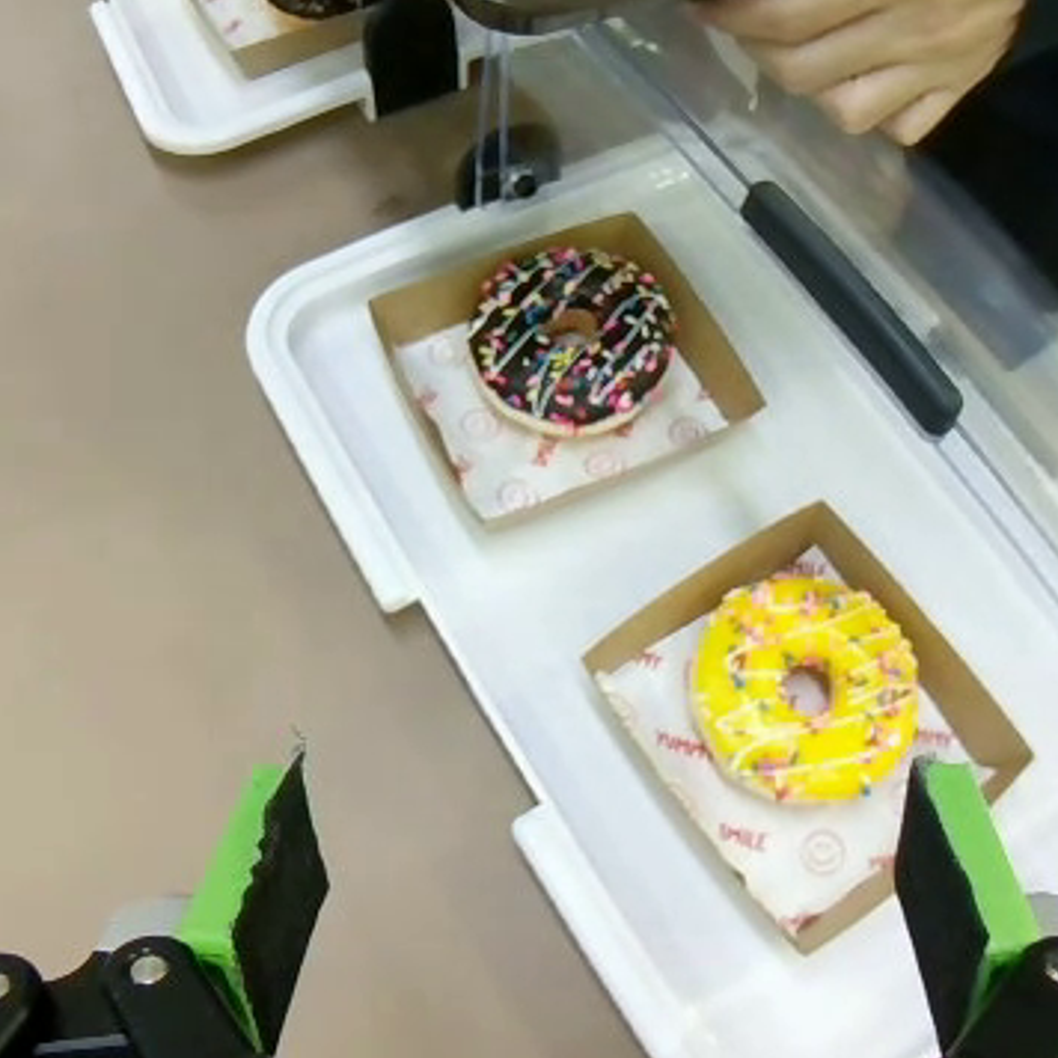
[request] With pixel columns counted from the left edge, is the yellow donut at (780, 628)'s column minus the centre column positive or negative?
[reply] positive
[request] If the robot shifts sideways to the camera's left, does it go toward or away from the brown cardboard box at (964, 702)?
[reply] away from
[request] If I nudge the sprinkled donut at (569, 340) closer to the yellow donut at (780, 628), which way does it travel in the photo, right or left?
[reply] right
